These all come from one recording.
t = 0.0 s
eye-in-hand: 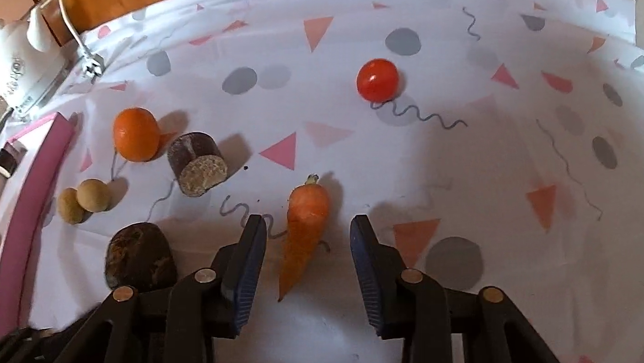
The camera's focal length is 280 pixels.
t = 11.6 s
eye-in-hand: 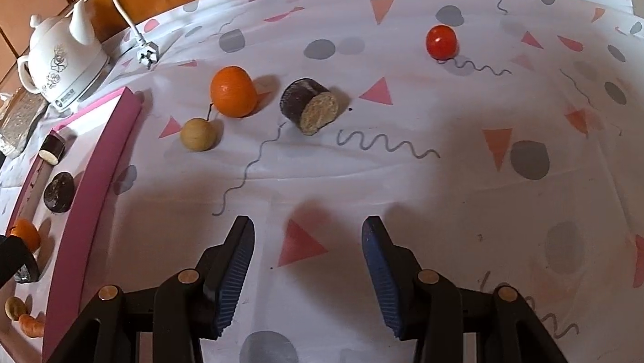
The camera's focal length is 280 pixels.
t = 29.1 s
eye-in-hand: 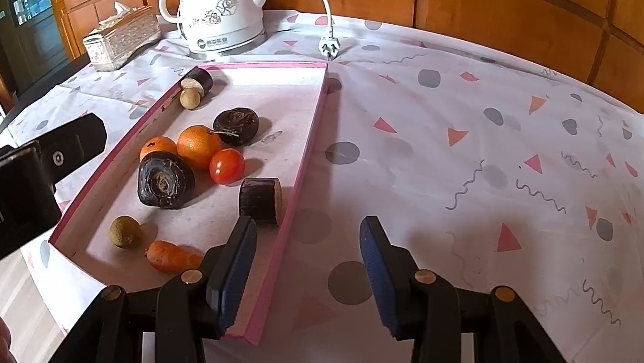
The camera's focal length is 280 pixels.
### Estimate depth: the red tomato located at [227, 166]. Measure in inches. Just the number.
8.6

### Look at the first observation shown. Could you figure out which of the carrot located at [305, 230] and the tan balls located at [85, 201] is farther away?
tan balls

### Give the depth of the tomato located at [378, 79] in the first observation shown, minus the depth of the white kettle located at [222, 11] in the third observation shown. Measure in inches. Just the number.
-9.1

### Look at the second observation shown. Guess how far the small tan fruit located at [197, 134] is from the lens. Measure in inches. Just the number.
7.8

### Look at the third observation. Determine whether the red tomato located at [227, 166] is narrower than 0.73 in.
No.

